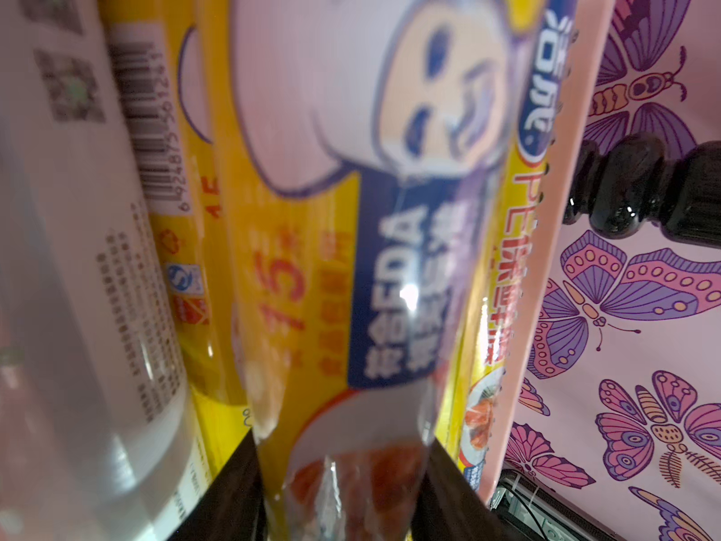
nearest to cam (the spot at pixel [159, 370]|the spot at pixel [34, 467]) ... spot at pixel [34, 467]
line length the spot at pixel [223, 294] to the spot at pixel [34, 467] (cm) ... 4.8
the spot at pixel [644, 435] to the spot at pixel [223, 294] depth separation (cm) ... 40.2
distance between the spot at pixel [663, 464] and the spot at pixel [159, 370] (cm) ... 68.5
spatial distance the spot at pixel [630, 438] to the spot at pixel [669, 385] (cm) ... 10.9
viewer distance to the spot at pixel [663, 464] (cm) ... 47.8
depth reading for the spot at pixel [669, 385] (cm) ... 44.6
